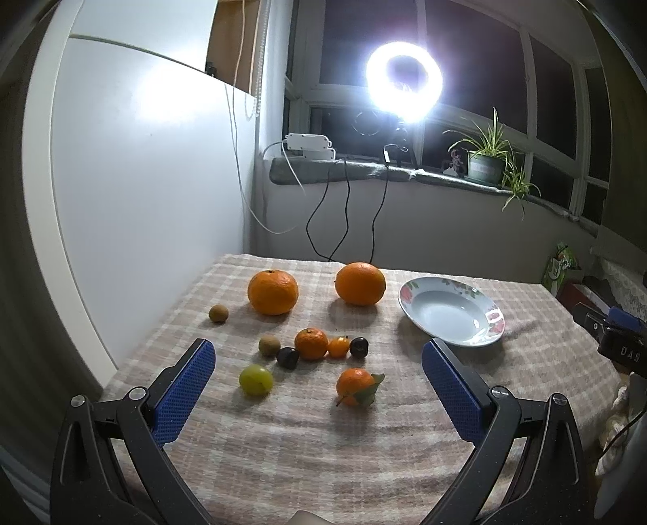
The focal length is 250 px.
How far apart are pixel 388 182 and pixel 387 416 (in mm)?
634

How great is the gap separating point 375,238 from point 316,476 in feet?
2.258

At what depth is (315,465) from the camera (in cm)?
15.9

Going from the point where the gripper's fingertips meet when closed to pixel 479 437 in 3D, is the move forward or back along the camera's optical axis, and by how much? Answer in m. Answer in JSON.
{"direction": "back", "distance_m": 0.079}

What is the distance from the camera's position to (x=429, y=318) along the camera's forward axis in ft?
1.138

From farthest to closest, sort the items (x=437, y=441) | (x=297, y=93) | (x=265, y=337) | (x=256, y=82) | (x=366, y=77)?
1. (x=297, y=93)
2. (x=366, y=77)
3. (x=256, y=82)
4. (x=265, y=337)
5. (x=437, y=441)

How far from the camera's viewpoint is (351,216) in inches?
28.53

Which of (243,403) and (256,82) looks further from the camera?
(256,82)

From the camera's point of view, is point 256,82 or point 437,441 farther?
point 256,82

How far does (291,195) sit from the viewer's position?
0.720 m

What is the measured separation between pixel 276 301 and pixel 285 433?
18.1 cm

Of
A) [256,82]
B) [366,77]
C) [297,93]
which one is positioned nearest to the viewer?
[256,82]

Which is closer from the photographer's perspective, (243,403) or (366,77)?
(243,403)

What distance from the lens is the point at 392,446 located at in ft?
0.572

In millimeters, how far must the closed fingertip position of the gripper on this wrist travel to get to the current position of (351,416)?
136

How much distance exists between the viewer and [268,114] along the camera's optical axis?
705 millimetres

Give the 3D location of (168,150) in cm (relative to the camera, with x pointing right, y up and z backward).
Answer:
(-23.5, 18.4, -30.5)

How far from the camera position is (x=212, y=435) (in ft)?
0.567

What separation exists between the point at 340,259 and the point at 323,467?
2.184 feet

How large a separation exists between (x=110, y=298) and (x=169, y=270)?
0.442ft

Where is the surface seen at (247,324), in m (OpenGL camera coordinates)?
(-0.098, -0.077, -0.326)

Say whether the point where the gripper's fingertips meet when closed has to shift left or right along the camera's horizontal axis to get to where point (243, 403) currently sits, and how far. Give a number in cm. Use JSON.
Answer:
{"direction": "left", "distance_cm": 7.5}

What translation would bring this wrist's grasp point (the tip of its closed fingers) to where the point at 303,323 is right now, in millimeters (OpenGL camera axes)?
(-21, -42, -209)

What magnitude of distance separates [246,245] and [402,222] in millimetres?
481

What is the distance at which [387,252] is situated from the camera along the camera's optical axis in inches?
30.65

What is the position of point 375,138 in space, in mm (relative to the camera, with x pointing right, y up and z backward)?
(346, 790, -1339)

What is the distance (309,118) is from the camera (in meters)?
1.288
